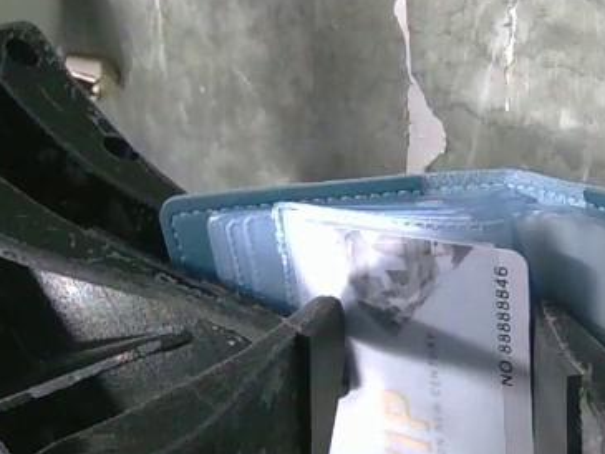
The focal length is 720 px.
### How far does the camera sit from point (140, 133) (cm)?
42.0

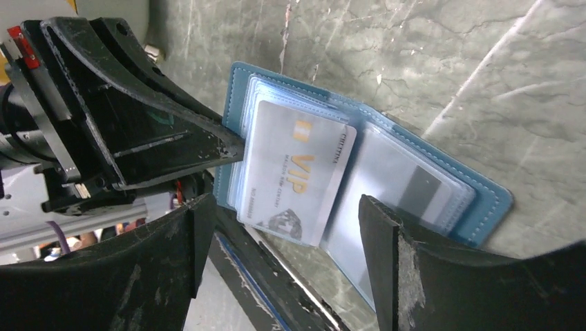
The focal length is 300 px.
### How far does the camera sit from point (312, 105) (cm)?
15.6

